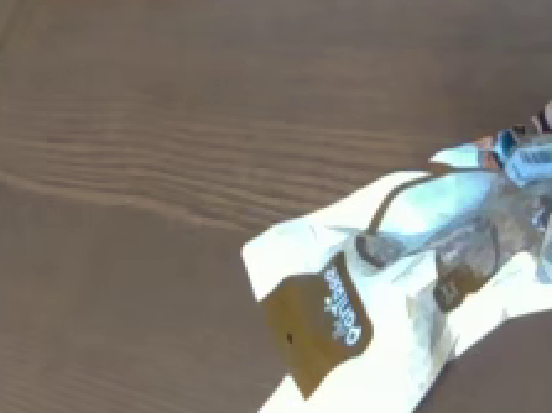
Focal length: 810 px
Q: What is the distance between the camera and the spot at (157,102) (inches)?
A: 23 in or so.
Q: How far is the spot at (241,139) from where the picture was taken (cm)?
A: Roughly 55 cm.
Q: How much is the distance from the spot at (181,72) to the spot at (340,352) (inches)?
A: Estimated: 11 in.
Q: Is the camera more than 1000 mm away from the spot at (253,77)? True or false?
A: false
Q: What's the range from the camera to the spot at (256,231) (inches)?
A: Its depth is about 20 in.
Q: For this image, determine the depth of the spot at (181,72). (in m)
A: I'd say 0.60 m.
